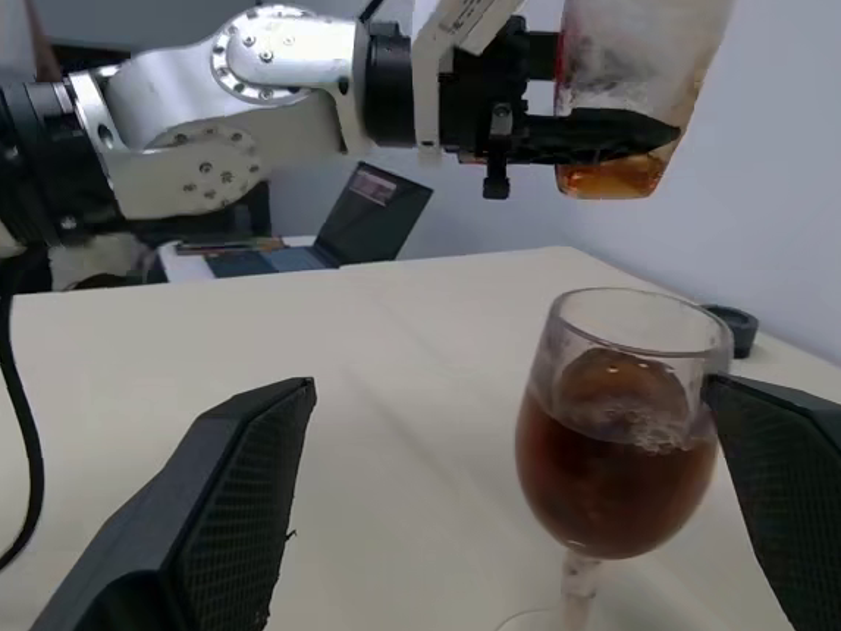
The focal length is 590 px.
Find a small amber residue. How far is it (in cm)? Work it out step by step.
Pixel: (614, 175)
Edge pixels: (558, 187), (662, 173)
Apparent size = √((662 - 558)² + (187 - 173)²) = 105 px
True size ≈ 4.8 cm
Distance from the camera = focal length × true size / apparent size = 590 × 4.8 / 105 = 27.0 cm
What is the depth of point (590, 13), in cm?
22.9
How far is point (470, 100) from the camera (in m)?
0.25
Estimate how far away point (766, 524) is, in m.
0.08
